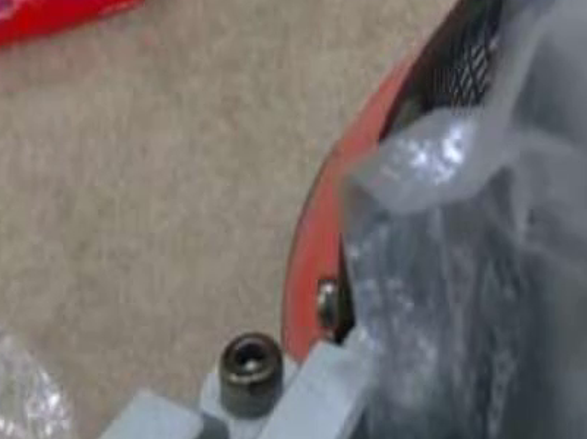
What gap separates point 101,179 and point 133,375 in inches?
3.77

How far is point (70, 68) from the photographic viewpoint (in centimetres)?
48.5

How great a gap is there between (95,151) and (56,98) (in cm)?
3.8

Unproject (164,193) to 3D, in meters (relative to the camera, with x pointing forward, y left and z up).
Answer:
(0.468, 0.079, 0.013)

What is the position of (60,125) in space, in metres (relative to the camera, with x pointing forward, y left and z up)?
(0.473, 0.145, 0.046)

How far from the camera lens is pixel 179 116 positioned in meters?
0.48

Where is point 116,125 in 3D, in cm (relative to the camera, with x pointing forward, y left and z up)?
(47.7, 11.2, 4.6)

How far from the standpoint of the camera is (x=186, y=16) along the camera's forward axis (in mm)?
508

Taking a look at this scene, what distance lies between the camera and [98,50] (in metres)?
0.49

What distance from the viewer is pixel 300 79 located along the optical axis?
0.51 m

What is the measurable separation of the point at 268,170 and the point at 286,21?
0.298 feet

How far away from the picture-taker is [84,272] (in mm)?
448

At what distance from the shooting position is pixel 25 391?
1.293 ft

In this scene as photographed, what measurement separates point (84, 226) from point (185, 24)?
0.415 ft

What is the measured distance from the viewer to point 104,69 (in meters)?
0.49

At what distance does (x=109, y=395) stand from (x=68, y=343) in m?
0.03

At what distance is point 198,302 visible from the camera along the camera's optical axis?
0.45 meters
